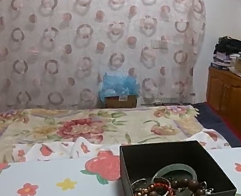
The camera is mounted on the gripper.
Estimate the camera's range to the floral bedspread at pixel (96, 125). 1.24 meters
Which one is closer to the lens, pixel (140, 142) or pixel (60, 105), in this image? pixel (140, 142)
Work out how far the floral bedspread at pixel (96, 125) is from pixel (140, 142). 0.31 meters
How far from the camera would you say pixel (49, 7) is? 1.89 meters
How far does the camera sit from pixel (112, 36)? 2.07 meters
Tell me the distance from the viewpoint to pixel (233, 42). 1.98 meters
Pixel (221, 61) — depth? 2.10 meters
